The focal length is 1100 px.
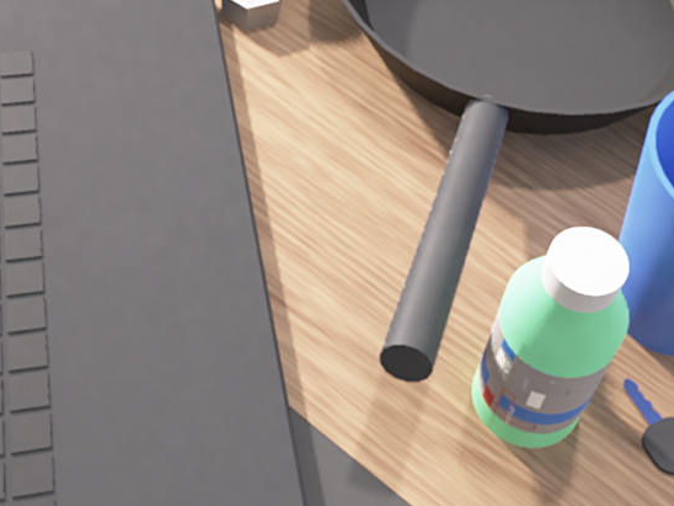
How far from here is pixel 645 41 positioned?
63.3 centimetres

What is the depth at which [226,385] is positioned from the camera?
19.10 inches

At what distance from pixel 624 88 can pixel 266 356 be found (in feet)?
0.87

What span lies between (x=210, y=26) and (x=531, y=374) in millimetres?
279

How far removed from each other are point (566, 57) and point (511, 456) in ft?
0.81

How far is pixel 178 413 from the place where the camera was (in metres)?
0.48

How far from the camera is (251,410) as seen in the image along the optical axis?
479 millimetres

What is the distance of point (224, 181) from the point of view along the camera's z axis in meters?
0.55

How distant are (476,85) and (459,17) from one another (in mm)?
53

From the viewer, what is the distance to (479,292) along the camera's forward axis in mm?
534

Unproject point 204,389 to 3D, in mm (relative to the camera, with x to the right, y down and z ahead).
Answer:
(-57, 59, 484)

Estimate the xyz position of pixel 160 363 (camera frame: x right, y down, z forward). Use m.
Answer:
(-0.077, 0.048, 0.489)

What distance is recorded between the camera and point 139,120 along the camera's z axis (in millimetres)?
564

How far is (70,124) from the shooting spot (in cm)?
55.9
